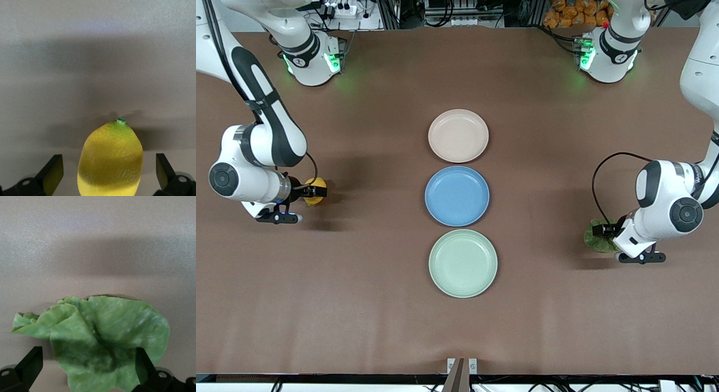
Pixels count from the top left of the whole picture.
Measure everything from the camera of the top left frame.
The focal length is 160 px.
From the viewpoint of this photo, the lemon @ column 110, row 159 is 5.2 inches away.
